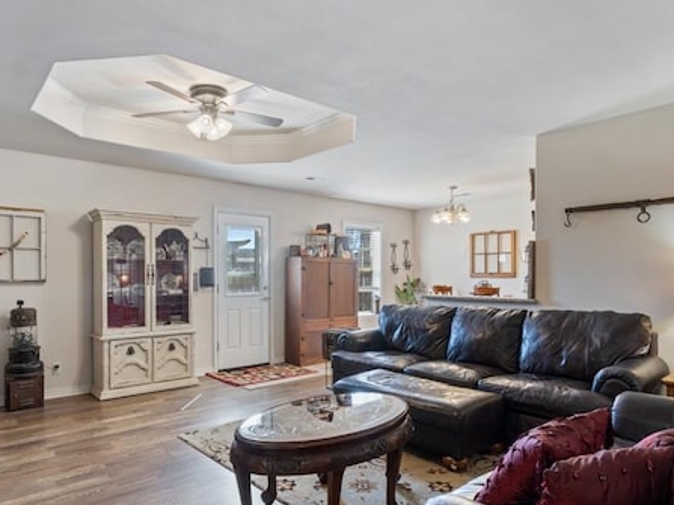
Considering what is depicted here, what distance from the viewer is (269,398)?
455 centimetres

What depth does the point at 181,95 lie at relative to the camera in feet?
10.4

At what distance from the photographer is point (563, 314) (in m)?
3.89

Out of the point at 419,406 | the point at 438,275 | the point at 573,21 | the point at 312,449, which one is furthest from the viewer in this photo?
the point at 438,275

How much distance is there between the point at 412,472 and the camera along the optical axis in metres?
2.89

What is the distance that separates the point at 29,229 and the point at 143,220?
1069 millimetres

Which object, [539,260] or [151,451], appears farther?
[539,260]

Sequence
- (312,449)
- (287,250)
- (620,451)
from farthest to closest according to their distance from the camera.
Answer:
1. (287,250)
2. (312,449)
3. (620,451)

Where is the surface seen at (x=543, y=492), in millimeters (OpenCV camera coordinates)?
(487, 572, 1129)

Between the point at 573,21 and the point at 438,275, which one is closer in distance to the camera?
the point at 573,21

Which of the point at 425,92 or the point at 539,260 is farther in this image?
the point at 539,260

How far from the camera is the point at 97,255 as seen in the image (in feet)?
15.1

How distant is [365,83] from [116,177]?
314 cm

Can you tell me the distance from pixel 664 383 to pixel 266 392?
333cm

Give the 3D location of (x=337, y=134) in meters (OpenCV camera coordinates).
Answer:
(-0.02, -1.11, 4.51)

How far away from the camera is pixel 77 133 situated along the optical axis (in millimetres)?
3838

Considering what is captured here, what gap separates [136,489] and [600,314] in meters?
3.49

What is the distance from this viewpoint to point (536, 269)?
455cm

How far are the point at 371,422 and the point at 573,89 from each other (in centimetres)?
269

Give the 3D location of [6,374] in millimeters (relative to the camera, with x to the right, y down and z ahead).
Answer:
(-2992, 1104, 3894)

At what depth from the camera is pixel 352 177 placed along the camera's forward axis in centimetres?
581

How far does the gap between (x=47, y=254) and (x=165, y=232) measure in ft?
3.86

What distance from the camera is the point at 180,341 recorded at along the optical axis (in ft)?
16.2
